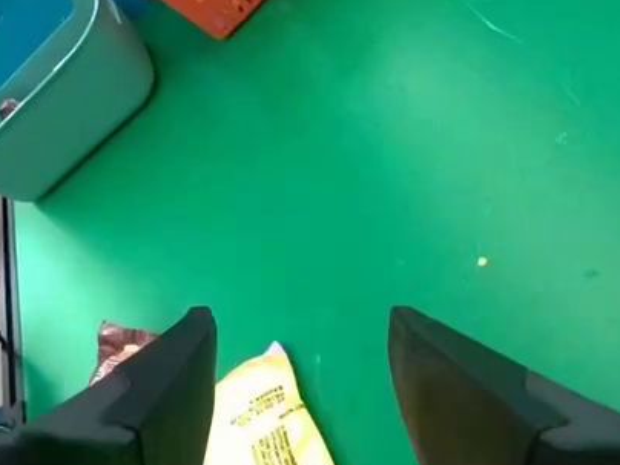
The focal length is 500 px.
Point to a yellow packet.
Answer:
(261,448)

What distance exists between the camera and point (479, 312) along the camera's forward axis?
0.166m

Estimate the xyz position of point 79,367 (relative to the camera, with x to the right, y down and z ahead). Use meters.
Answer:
(-0.121, 0.071, 0.248)

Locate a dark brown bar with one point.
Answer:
(123,349)

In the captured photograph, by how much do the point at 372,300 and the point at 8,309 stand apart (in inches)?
9.76

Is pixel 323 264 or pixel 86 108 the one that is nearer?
pixel 323 264

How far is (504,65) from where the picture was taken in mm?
200

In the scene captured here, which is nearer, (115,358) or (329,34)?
(115,358)

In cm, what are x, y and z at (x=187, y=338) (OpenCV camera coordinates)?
(-2.1, 1.8, 8.3)

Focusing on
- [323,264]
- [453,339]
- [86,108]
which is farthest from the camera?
[86,108]

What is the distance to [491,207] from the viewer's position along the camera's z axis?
0.179 meters

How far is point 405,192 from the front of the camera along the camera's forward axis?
19.7cm

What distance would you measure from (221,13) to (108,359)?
0.650 ft

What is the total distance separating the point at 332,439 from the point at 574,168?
0.121m

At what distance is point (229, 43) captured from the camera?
0.972ft

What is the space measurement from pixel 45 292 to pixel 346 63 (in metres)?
0.220

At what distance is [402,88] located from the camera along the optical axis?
21.9 cm

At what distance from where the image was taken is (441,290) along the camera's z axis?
0.574 ft

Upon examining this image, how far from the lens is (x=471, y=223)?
180 mm
